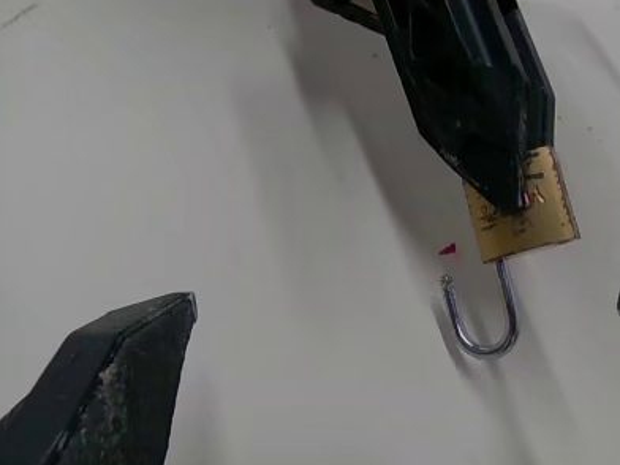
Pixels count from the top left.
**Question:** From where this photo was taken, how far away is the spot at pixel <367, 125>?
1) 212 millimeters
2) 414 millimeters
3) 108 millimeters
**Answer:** 1

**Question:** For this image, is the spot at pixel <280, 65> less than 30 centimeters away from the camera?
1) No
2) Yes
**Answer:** 2

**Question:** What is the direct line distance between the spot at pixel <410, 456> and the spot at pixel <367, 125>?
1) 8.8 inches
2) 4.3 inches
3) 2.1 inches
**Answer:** 2

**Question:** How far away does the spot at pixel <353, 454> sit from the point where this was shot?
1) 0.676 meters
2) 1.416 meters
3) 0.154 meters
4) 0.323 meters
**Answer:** 3

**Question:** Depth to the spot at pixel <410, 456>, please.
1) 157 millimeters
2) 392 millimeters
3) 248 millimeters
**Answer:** 1

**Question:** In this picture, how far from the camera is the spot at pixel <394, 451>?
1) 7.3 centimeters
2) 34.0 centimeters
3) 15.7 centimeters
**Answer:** 3

